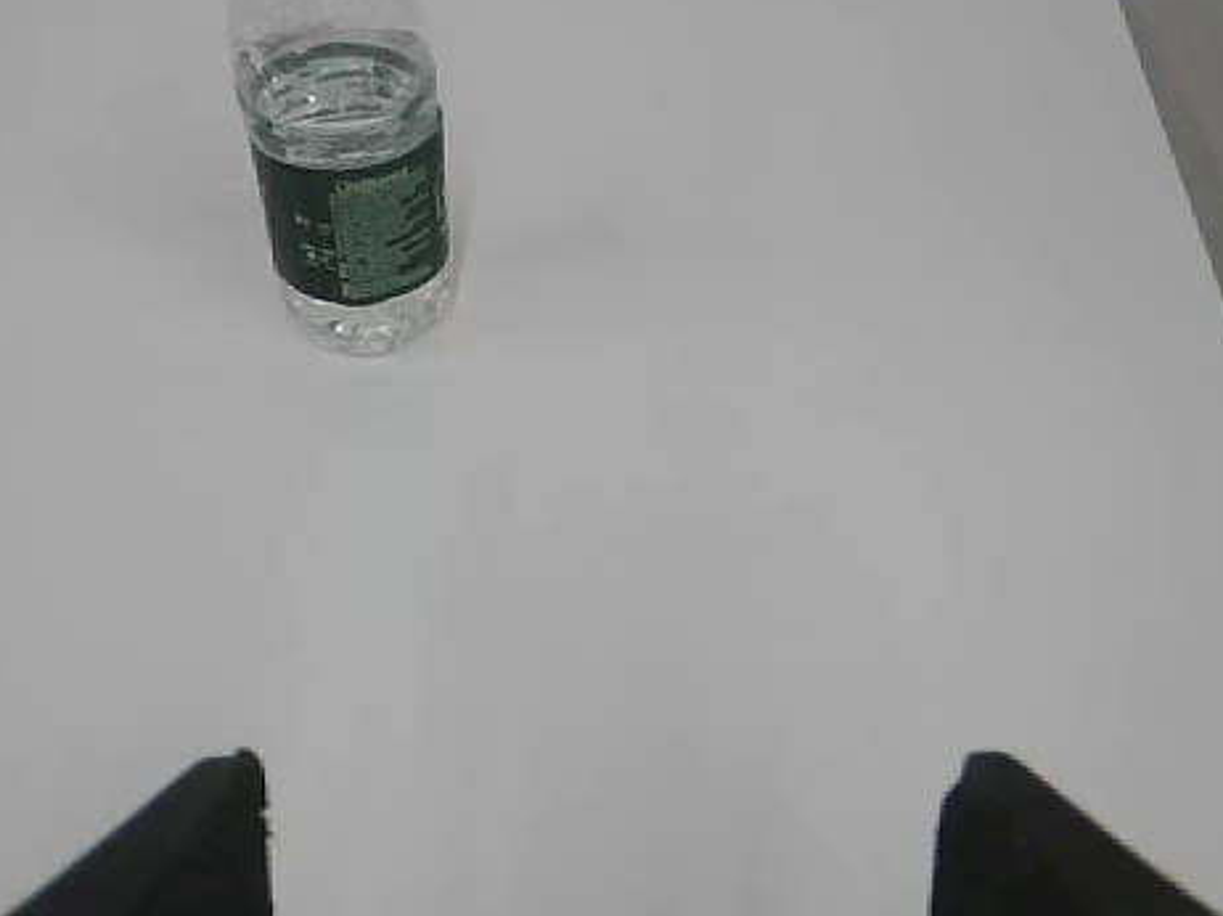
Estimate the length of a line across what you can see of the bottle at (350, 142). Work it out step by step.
True size ~ 5.9 cm
Endpoints: (252, 157), (443, 128)
Size in pixels = sqrt((443 - 252)**2 + (157 - 128)**2) = 193 px
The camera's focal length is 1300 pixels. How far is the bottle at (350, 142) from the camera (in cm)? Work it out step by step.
Distance = focal length * true size / size in pixels = 1300 * 5.9 / 193 = 39.7 cm
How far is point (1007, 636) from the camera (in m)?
0.399
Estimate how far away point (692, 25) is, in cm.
58.9
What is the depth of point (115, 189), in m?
0.503
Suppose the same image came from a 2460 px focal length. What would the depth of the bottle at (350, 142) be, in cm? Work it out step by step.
Distance = focal length * true size / size in pixels = 2460 * 5.9 / 193 = 75.2 cm
